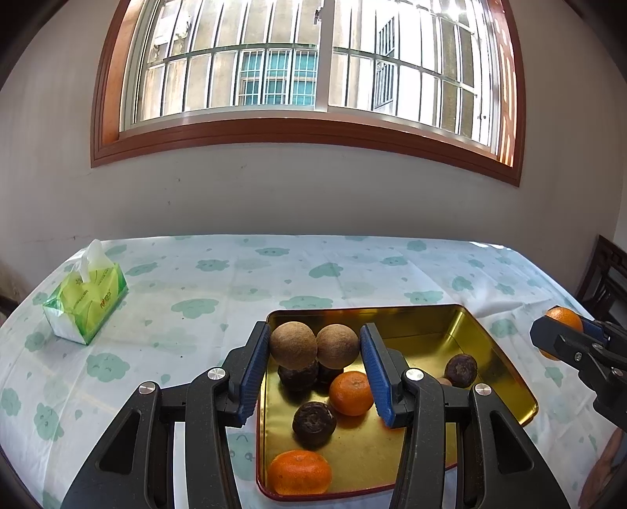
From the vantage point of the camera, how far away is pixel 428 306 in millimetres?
256

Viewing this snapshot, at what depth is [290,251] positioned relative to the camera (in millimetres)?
483

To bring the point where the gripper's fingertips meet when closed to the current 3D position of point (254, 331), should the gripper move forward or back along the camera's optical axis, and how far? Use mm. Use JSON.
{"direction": "back", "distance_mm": 21}

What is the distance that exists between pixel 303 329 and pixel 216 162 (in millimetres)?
605

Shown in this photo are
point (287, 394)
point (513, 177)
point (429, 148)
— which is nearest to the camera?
point (287, 394)

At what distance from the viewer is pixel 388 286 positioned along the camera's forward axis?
0.39 m

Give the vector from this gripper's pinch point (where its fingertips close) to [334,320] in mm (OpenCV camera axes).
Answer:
(21, 23, 119)

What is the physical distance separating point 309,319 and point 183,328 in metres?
0.16

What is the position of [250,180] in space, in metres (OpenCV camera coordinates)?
(-0.170, -0.226, 0.599)

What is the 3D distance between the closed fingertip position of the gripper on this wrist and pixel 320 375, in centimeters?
10.1

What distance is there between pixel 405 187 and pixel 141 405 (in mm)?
723

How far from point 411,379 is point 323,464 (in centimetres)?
10.5

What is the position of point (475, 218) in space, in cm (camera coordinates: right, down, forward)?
(56.6, -16.6, 70.2)

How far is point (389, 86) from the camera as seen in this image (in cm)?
68.4

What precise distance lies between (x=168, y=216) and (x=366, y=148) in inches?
23.51

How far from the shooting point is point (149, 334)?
9.49 inches

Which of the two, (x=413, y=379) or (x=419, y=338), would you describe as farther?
(x=419, y=338)

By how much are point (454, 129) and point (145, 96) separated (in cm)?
124.5

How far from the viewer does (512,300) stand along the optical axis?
1.143 ft

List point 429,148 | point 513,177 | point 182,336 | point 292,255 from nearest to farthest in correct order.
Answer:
point 182,336 → point 292,255 → point 429,148 → point 513,177

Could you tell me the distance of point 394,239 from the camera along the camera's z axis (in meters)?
0.59

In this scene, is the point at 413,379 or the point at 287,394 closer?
the point at 413,379

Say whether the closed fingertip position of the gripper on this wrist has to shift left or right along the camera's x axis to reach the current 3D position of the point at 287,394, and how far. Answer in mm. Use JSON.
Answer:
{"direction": "left", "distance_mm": 25}

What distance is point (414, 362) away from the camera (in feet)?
0.79

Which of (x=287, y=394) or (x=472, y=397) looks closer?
(x=472, y=397)

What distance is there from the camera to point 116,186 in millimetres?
539

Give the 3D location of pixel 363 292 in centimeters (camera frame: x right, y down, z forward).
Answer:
(7.5, 4.2, 36.8)
